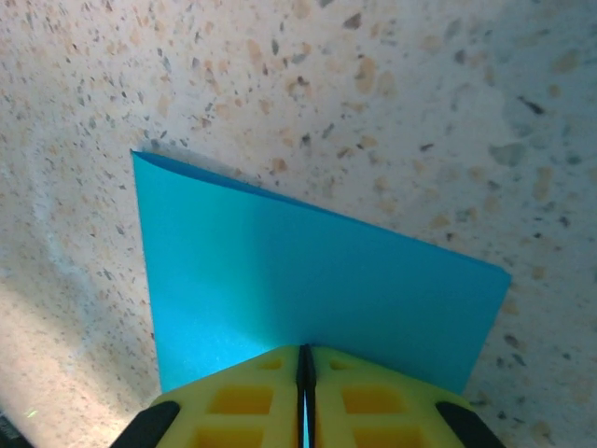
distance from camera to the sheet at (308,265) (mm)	81
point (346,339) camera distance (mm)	82
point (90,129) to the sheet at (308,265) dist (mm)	83
